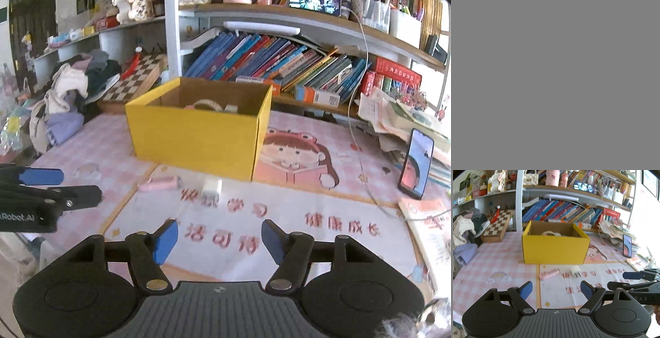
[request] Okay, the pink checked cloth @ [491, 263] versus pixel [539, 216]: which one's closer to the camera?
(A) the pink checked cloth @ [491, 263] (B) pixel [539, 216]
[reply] (A) the pink checked cloth @ [491, 263]
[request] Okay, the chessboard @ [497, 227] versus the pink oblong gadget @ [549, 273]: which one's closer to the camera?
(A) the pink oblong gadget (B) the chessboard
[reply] (A) the pink oblong gadget
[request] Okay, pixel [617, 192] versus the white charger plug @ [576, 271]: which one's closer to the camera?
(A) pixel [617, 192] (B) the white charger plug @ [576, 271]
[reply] (B) the white charger plug @ [576, 271]
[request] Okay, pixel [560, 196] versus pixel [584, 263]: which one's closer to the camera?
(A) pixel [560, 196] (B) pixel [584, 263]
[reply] (B) pixel [584, 263]
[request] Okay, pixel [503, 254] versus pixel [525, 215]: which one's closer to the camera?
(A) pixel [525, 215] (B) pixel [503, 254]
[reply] (B) pixel [503, 254]
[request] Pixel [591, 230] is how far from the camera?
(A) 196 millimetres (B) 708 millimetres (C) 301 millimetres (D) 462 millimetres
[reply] (B) 708 millimetres
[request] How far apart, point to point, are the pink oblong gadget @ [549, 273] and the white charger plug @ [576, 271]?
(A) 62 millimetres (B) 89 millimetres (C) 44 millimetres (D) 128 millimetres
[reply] (B) 89 millimetres
